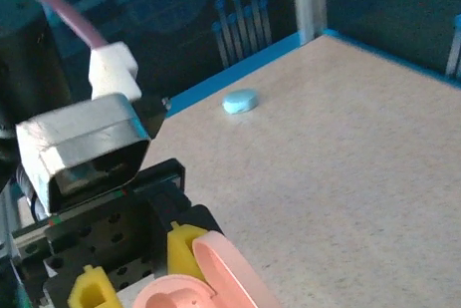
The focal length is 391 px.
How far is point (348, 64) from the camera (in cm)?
71.4
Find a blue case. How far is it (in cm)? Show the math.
Location: (240, 102)
Endpoints: (223, 105), (257, 97)
Span in pixels = √((257 − 223)² + (105 − 97)²) = 35 px
Physical span ≈ 6.2 cm
Depth = focal length × physical span ÷ span in pixels = 391 × 6.2 ÷ 35 = 69.3 cm
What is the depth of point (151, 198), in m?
0.198
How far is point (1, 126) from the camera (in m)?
0.211
